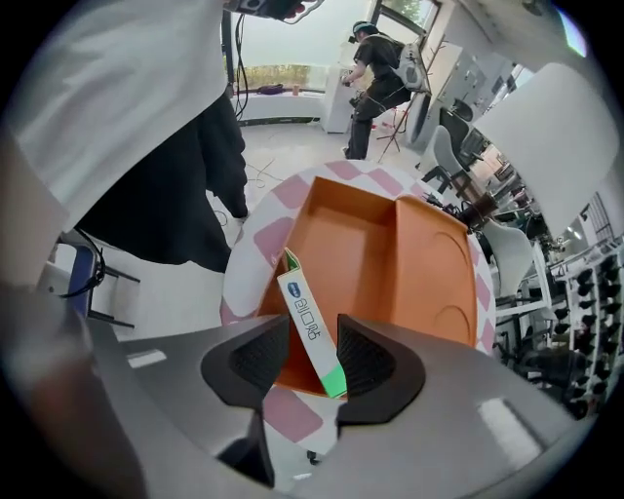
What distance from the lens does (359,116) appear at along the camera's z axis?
1.05m

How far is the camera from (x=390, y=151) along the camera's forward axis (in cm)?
176.7

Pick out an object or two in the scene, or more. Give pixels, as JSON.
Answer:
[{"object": "small package", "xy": [310, 331]}]

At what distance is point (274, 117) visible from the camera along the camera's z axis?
1681 mm

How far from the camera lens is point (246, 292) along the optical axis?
0.559ft

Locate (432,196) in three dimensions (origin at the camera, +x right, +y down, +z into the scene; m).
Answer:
(0.283, -0.115, 0.285)

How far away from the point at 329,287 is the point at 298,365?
0.10m

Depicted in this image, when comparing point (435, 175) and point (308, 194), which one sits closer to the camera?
point (308, 194)

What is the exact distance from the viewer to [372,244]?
8.51 inches

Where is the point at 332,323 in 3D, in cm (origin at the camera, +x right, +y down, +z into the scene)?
(2.4, 9.4, 16.4)

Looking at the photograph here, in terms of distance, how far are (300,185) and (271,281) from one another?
0.19 meters

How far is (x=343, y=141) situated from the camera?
65.52 inches

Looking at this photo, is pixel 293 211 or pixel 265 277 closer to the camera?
pixel 265 277

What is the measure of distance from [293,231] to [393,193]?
252mm

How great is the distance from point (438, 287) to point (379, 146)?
2.34m

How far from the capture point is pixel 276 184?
120.6 centimetres

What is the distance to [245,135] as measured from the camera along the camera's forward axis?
62.00 inches

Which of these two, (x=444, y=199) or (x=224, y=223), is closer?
(x=444, y=199)
